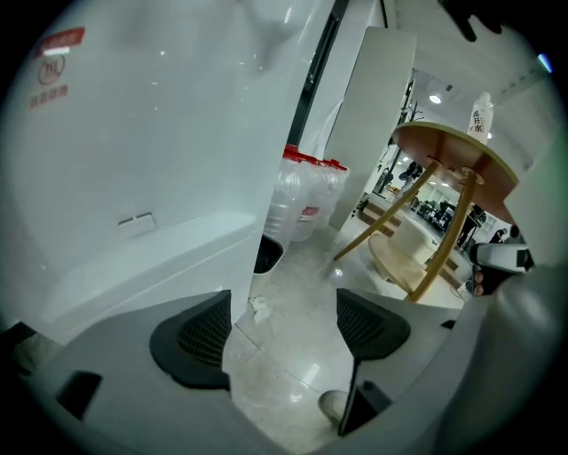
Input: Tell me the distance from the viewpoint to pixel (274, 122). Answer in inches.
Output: About 4.9 inches.
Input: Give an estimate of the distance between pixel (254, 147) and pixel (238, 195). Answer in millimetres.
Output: About 58 millimetres.
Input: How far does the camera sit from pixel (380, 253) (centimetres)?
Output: About 47.1 centimetres.
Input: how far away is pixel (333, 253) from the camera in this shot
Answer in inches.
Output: About 32.9 inches.
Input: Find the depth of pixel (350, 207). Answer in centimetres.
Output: About 100.8 centimetres.
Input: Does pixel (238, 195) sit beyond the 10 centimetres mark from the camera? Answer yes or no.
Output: Yes.
